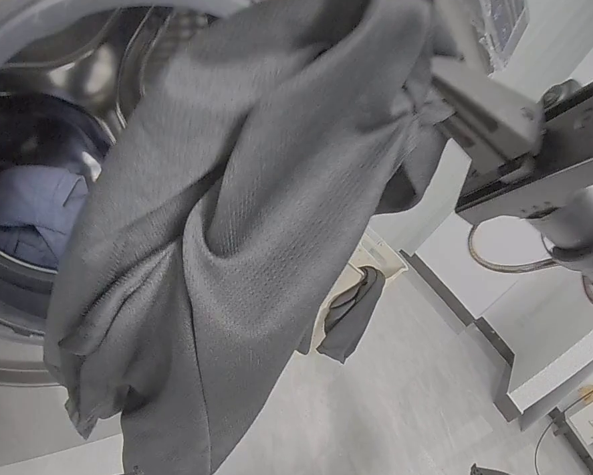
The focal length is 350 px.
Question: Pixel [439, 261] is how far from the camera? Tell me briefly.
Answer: Its depth is about 2.524 m.

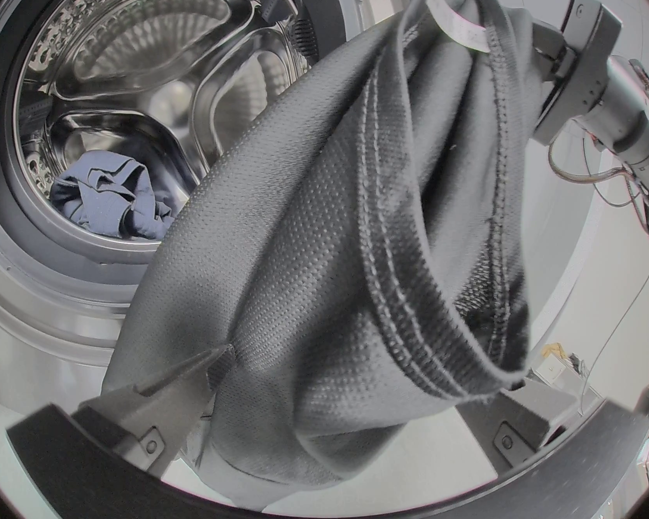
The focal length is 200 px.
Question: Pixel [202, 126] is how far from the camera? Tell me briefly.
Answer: Its depth is about 0.277 m.

